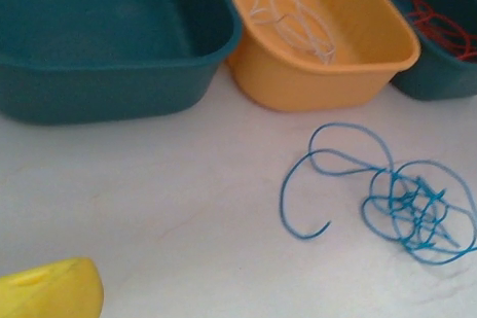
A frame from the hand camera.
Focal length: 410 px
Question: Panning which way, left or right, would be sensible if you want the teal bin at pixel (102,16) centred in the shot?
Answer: Left

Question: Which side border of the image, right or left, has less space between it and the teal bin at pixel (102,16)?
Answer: Left

